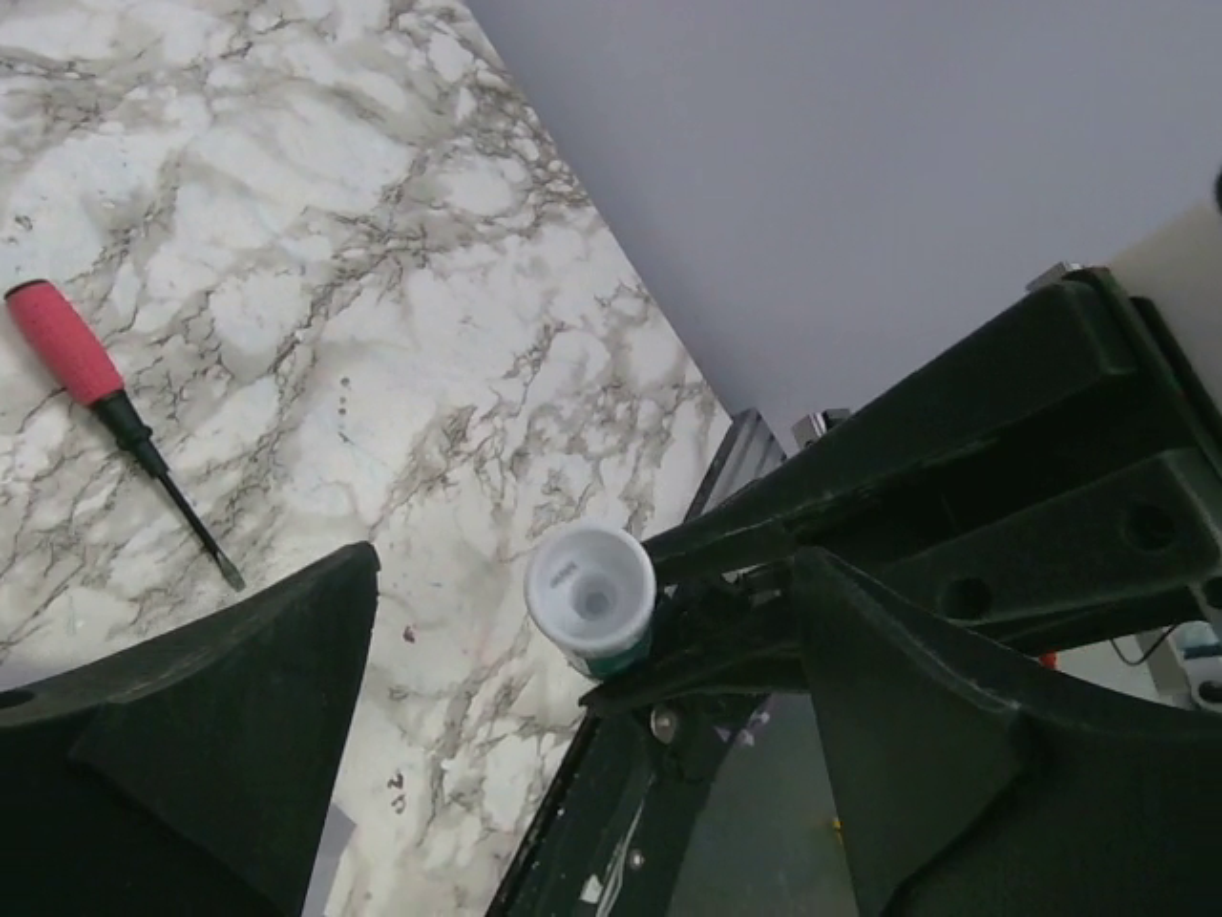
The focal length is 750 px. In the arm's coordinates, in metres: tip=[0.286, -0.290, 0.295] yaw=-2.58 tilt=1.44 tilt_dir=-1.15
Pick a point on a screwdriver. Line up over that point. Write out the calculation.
Screwdriver: at (58, 333)
Where the gripper would land: (120, 731)
Offset right in the image ≈ -0.078 m
Offset up in the image ≈ 0.154 m
Image right, in the arm's axes = (cos(yaw), sin(yaw)) = (cos(-2.58), sin(-2.58)) = (-0.846, -0.533)
Image up, in the arm's axes = (-sin(yaw), cos(yaw)) = (0.533, -0.846)
Move = offset right · image right + offset up · image up = -0.078 · (-0.846, -0.533) + 0.154 · (0.533, -0.846) = (0.148, -0.089) m
Target = tip + move = (0.286, -0.290) + (0.148, -0.089) = (0.434, -0.379) m
Distance to move = √(0.148² + (-0.089)²) = 0.173 m
Lined up already (within 0.02 m)? 0.173 ≥ 0.02, so no
